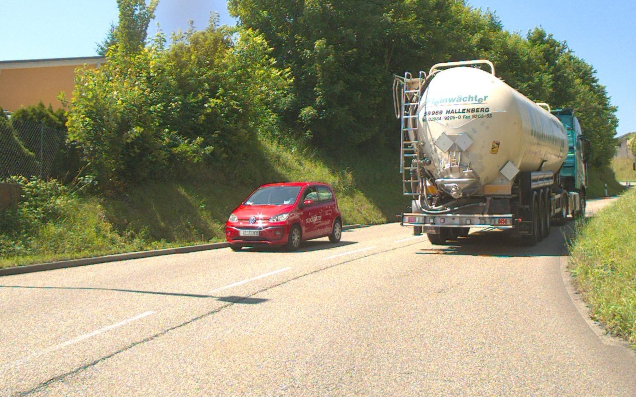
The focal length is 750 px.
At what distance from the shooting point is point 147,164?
19803 mm

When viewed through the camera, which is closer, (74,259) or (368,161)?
(74,259)

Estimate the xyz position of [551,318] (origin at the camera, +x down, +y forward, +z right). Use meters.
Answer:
(1.29, 8.48, 2.64)

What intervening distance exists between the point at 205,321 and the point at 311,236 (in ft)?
28.4

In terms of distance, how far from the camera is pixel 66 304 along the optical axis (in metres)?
9.85

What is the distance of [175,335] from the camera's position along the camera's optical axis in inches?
307

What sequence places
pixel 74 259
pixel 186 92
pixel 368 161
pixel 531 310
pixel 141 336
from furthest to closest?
1. pixel 368 161
2. pixel 186 92
3. pixel 74 259
4. pixel 531 310
5. pixel 141 336

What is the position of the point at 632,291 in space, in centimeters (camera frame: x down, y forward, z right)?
(98, 827, 348)

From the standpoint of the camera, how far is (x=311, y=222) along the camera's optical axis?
17.2 m

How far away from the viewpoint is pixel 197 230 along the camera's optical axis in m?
19.2

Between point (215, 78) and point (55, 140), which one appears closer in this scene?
point (55, 140)

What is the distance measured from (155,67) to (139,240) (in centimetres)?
733

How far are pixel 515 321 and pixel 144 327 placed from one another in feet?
13.5

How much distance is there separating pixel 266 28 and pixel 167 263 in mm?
20206

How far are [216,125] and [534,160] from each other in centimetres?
968

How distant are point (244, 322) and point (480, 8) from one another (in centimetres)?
4552

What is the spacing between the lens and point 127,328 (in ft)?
27.1

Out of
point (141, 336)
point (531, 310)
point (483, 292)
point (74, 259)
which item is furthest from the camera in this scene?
point (74, 259)

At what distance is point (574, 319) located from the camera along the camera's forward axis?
837 cm

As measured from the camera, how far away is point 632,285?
8.32m

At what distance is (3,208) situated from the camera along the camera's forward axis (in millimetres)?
14194

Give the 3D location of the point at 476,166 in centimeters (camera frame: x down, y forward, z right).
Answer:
(-62, 1489, 316)

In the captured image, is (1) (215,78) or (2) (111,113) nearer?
(2) (111,113)
